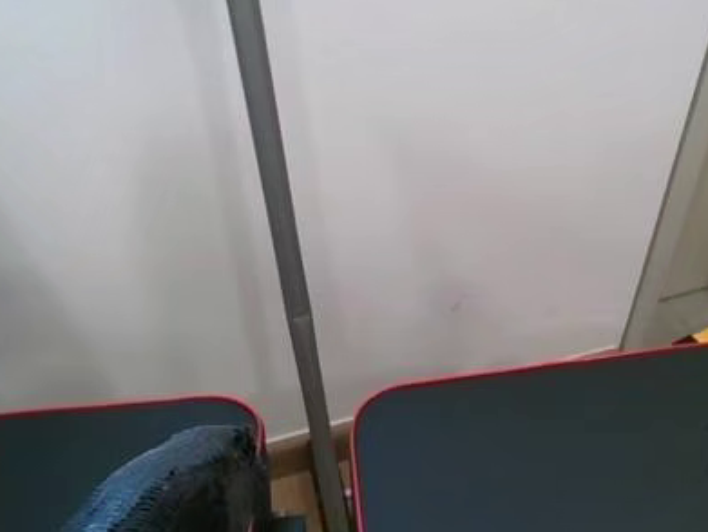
What distance is there between point (x=287, y=274) and point (x=672, y=46)?
A. 25.5 cm B. 43.0 cm
B
Which is the closer of the two, point (x=569, y=484) or point (x=201, y=350)?
A. point (x=569, y=484) B. point (x=201, y=350)
A
Tell me how far it is between point (x=419, y=388) and point (x=569, y=484).
A. 1.3 cm B. 5.4 cm C. 2.6 cm D. 11.3 cm
D
What's the distance from my viewpoint to point (x=545, y=160)?
A. 74.2 cm B. 143.2 cm
A
Quick check: how far is point (x=545, y=160) from point (x=91, y=134)?
A. 42.3 cm B. 8.9 cm C. 19.4 cm
A
How far is point (x=672, y=46) from where the picture was taken?
A. 69.4 cm B. 146.4 cm C. 652.6 cm D. 309.1 cm
A
